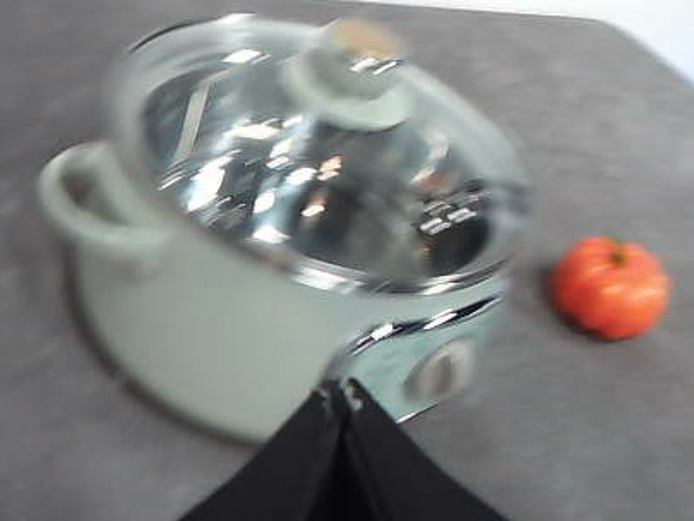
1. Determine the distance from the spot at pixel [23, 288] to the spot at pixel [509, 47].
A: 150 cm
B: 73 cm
B
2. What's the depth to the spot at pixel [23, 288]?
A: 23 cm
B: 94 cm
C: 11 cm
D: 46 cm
D
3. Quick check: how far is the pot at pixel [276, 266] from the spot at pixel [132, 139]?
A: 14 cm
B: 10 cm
B
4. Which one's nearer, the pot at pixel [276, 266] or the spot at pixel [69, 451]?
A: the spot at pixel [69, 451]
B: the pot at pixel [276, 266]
B
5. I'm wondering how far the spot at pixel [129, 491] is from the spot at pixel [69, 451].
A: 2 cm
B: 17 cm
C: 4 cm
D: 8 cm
C
